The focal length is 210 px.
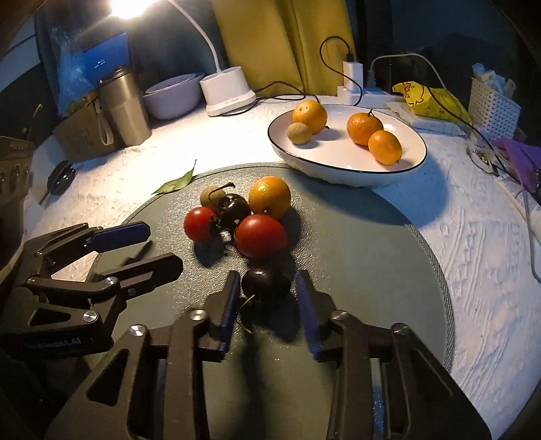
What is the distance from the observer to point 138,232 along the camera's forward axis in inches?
6.15

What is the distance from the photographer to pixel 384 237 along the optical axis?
0.139 m

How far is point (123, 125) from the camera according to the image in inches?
11.56

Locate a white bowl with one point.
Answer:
(416, 158)

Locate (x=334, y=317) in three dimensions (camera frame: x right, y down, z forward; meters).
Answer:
(0.027, 0.039, 0.075)

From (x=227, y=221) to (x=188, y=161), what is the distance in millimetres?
155

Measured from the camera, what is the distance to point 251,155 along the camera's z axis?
239mm

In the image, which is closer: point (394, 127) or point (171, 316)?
point (171, 316)

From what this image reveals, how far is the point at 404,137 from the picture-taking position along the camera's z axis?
0.197 m

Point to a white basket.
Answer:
(493, 105)

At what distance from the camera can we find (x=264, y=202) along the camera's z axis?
144 millimetres

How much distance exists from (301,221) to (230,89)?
34.7cm

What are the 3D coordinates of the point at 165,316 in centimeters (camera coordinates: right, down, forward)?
(-7.2, 6.7, 12.4)

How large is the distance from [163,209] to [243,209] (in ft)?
0.338

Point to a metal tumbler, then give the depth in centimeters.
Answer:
(123, 105), 26.4 centimeters

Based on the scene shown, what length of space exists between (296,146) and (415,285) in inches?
7.31

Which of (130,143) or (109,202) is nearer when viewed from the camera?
(109,202)

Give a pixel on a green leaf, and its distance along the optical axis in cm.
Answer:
[176,182], 22.2 cm

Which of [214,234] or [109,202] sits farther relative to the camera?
[109,202]

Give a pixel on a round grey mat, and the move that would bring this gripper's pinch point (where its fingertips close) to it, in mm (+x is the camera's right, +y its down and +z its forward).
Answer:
(355, 257), offset (60, -12, 5)

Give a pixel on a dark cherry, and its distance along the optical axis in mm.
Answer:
(233,206), 147 mm

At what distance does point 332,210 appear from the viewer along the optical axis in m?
0.164

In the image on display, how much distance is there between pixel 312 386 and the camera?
3.37 inches
